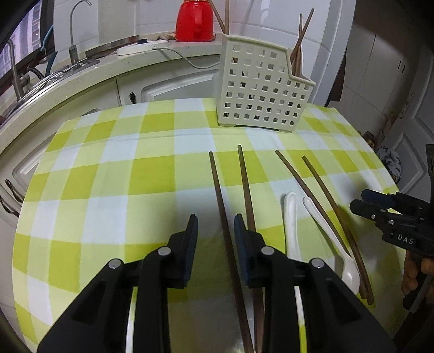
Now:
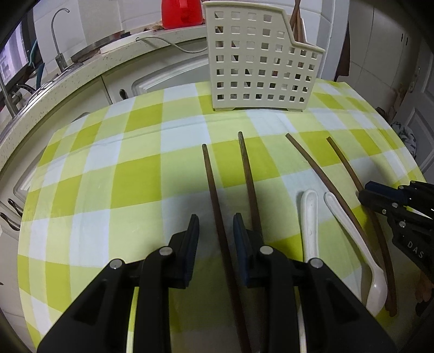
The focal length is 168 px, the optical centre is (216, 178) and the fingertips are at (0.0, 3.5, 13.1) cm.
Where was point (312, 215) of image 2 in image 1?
[292, 211]
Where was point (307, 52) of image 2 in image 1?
[301, 84]
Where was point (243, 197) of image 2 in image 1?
[240, 194]
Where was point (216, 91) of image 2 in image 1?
[223, 109]
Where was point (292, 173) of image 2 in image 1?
[278, 180]
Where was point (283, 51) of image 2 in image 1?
[282, 83]
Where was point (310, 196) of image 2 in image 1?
[291, 197]
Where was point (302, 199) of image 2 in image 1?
[285, 199]
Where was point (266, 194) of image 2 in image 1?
[258, 193]
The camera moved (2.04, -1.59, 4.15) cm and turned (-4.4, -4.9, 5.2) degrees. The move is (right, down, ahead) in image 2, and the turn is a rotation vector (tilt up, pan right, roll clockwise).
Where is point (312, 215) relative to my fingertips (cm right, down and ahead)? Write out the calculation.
Match in image 1: (292, 211)
Lens distortion: too large to triangulate
Depth ≈ 12.3 cm
Right of the camera ≈ 8.1 cm
Down from the camera ≈ 3.1 cm
Offset = (right, down, depth) − fingertips = (8.1, 3.1, 12.3) − (0.0, 3.5, 13.1) = (8.1, -0.4, -0.8) cm
Would closing now pinch that exact spot? no
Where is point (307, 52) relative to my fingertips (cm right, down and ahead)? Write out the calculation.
Match in image 1: (301, 84)
Lens distortion: too large to triangulate
Depth ≈ 13.5 cm
Right of the camera ≈ 11.0 cm
Down from the camera ≈ -15.2 cm
Offset = (right, down, depth) − fingertips = (11.0, -15.2, 13.5) − (0.0, 3.5, 13.1) = (11.0, -18.7, 0.4) cm
Would closing now pinch that exact spot? no
